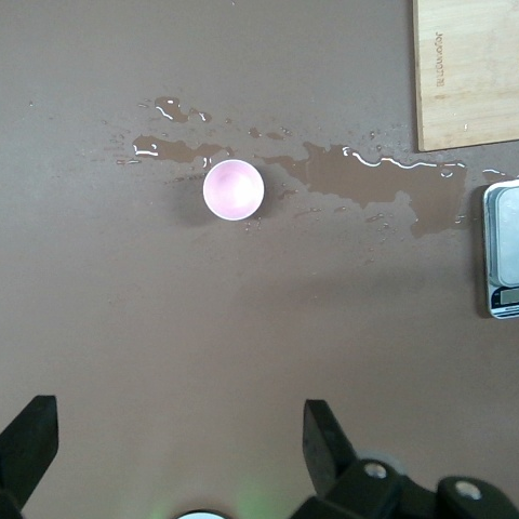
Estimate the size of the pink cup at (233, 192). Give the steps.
Physical size ≈ 8.0 cm
Endpoints: (233, 159), (233, 220)
Size in pixels = 220 − 159 = 61 px
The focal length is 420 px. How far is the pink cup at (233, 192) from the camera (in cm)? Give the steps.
Depth = focal length × physical size ÷ size in pixels = 420 × 8.0 ÷ 61 = 55.1 cm
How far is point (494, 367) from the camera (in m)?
0.662
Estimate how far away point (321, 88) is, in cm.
58.9
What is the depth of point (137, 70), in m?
0.586
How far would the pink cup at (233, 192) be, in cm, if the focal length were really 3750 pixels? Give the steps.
Depth = focal length × physical size ÷ size in pixels = 3750 × 8.0 ÷ 61 = 491.8 cm
